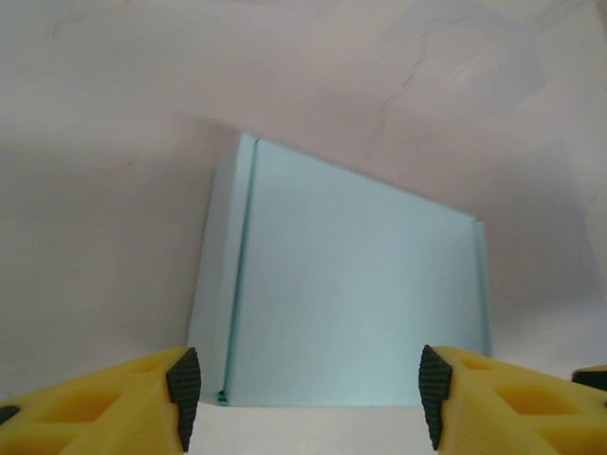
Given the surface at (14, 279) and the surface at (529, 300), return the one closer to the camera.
surface at (14, 279)
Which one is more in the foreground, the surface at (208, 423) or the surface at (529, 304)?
surface at (208, 423)
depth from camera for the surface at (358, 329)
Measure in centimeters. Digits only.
15.7
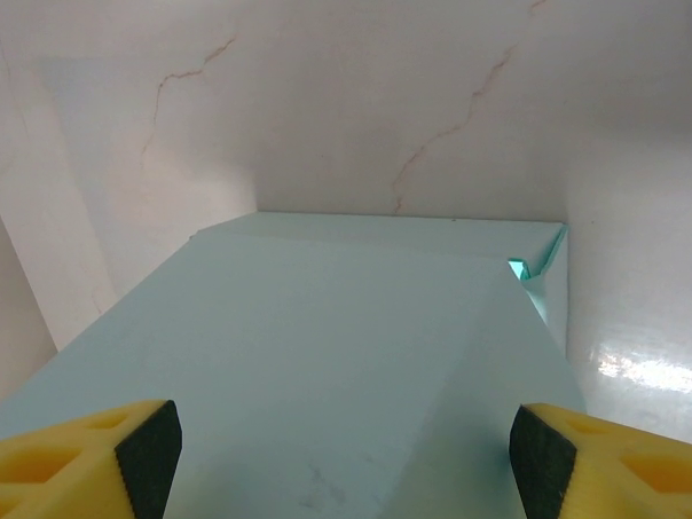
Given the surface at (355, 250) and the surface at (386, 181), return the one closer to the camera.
surface at (355, 250)
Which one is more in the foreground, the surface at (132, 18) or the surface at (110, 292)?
surface at (132, 18)
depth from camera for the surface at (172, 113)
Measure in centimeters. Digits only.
25.0
